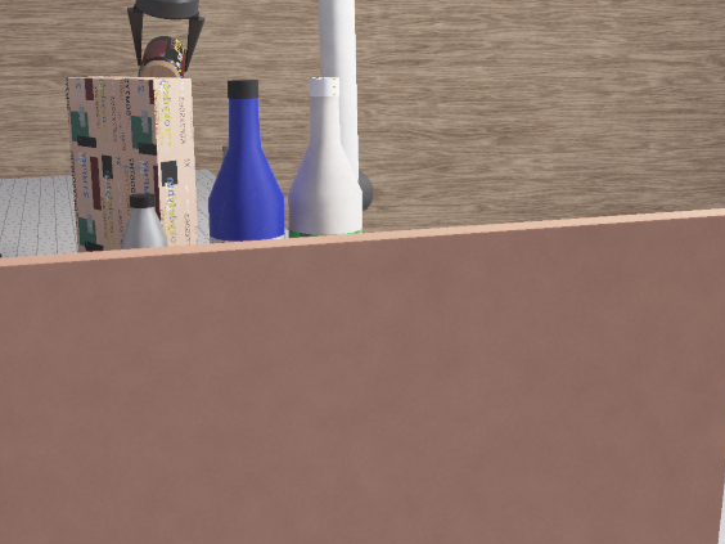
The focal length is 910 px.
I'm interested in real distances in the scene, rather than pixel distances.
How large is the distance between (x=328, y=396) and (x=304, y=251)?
0.087 meters

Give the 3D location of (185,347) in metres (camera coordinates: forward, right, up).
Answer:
(0.487, -0.095, -0.041)

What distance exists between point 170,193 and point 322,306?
0.643 metres

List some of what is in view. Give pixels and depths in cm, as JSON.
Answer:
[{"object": "box", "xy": [131, 156], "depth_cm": 111.7}]

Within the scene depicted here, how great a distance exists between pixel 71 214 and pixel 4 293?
1.480m

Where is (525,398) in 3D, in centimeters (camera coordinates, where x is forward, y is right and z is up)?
(56.5, 9.9, -7.7)

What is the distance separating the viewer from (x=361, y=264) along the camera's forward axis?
20.06 inches

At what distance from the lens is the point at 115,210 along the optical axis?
1164 millimetres

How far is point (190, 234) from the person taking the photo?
113.7cm

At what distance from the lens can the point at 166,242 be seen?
3.523 ft

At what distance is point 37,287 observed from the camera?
17.89 inches

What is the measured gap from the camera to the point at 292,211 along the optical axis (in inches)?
36.23

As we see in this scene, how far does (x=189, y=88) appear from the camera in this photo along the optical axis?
3.606ft

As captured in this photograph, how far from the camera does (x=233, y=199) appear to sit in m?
0.869
